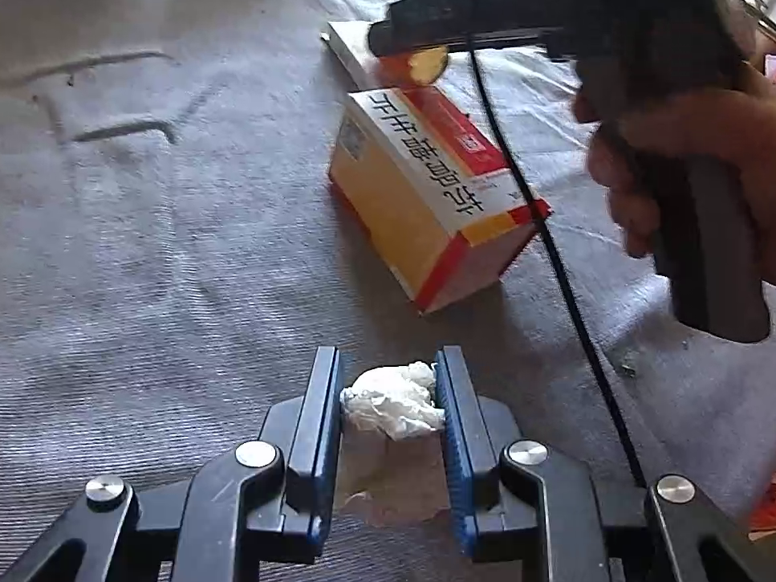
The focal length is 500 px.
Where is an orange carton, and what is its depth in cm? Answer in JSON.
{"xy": [434, 196], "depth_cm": 17.1}
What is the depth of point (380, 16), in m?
0.363
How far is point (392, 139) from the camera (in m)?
0.184
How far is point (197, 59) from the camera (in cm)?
26.7
